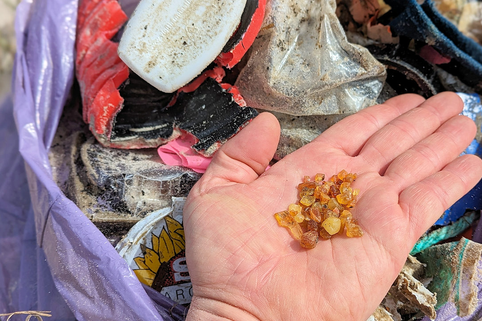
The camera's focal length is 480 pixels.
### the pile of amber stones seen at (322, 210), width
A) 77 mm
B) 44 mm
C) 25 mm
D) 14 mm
B) 44 mm

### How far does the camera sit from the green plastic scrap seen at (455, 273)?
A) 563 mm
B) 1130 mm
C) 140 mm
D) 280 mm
D) 280 mm

